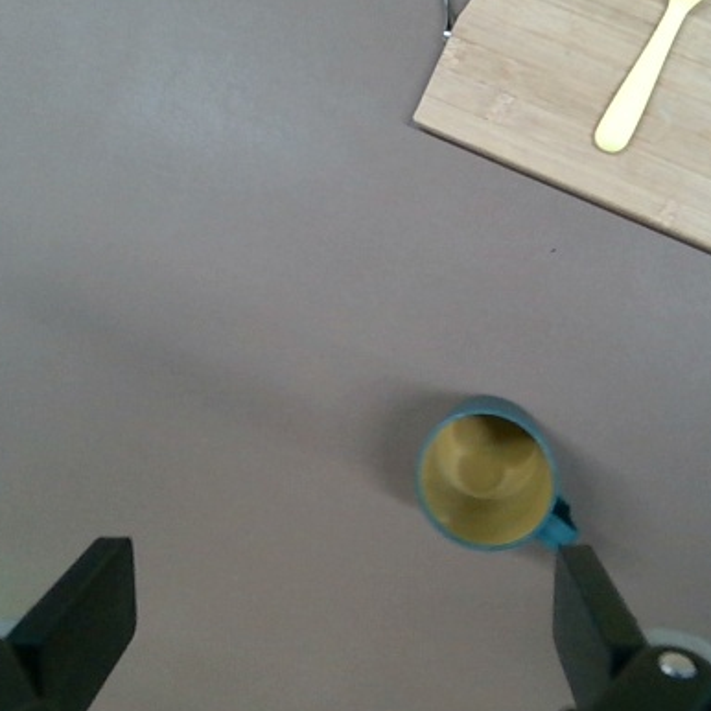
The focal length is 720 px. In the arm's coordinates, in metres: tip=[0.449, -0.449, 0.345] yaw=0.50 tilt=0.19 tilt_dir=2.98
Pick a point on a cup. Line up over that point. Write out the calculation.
Cup: at (489, 492)
Going straight down, the gripper lands at: (450, 411)
Error right in the picture ≈ 0.027 m
Error up in the picture ≈ -0.055 m
Picture right, in the arm's axes = (cos(yaw), sin(yaw)) = (cos(0.50), sin(0.50)) = (0.878, 0.479)
Picture up, in the arm's axes = (-sin(yaw), cos(yaw)) = (-0.479, 0.878)
Move = error right × picture right + error up × picture up = 0.027 × (0.878, 0.479) + (-0.055) × (-0.479, 0.878) = (0.050, -0.035) m
New position = tip + move = (0.449, -0.449) + (0.050, -0.035) = (0.499, -0.484) m
Distance to move = √(0.050² + (-0.035)²) = 0.061 m
Lined up before moving (within 0.02 m)? 0.061 ≥ 0.02, so no
